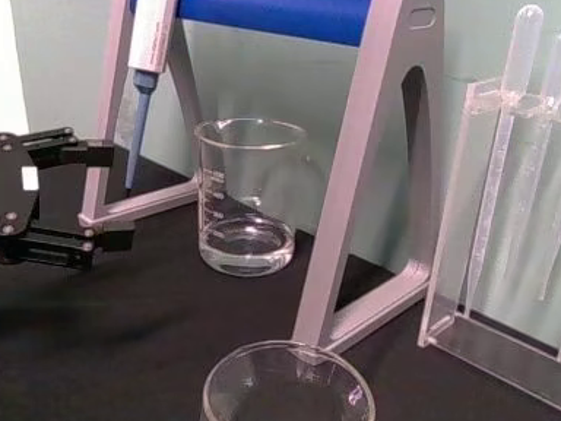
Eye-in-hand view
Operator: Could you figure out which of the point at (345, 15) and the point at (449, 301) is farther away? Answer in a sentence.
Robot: Of the point at (345, 15) and the point at (449, 301), the camera is farther from the point at (449, 301).
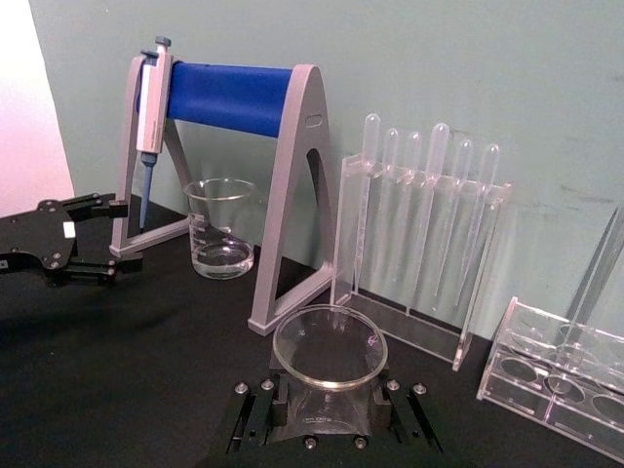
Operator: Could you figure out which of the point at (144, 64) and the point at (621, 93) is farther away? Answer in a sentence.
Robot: Of the point at (144, 64) and the point at (621, 93), the camera is farther from the point at (144, 64).
